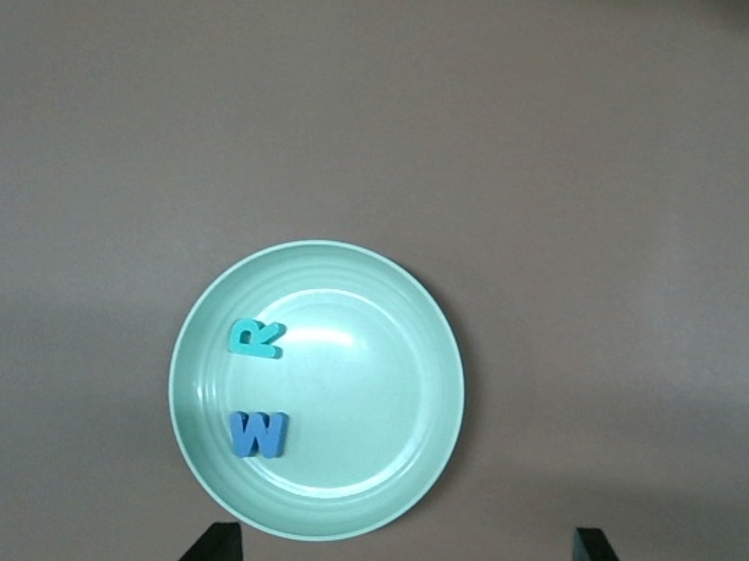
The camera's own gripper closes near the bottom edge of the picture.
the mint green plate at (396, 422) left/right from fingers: left 2.3 cm
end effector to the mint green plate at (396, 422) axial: 22.3 cm
